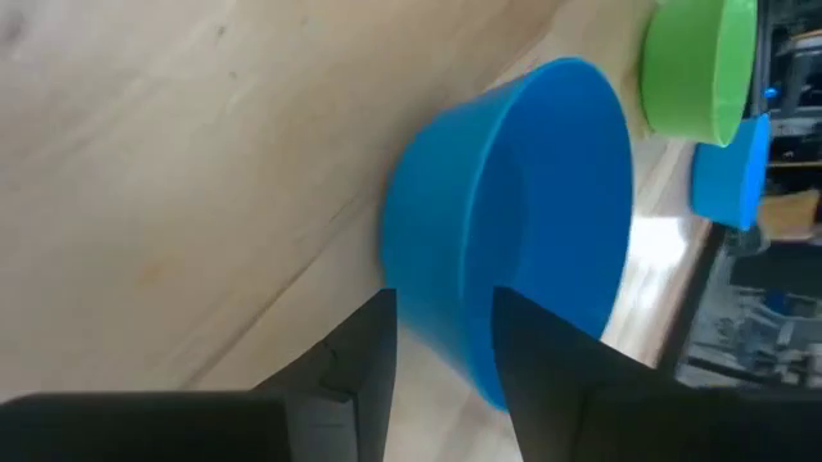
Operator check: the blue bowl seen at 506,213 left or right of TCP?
right
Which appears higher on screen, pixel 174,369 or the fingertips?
the fingertips
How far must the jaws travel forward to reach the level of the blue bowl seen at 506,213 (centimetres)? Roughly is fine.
approx. 8 centimetres
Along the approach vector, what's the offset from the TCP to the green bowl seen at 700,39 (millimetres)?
approx. 185 millimetres
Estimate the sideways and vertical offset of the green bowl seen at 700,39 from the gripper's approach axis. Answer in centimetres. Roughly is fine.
17 centimetres to the right / 8 centimetres up
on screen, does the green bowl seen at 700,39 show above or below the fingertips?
above
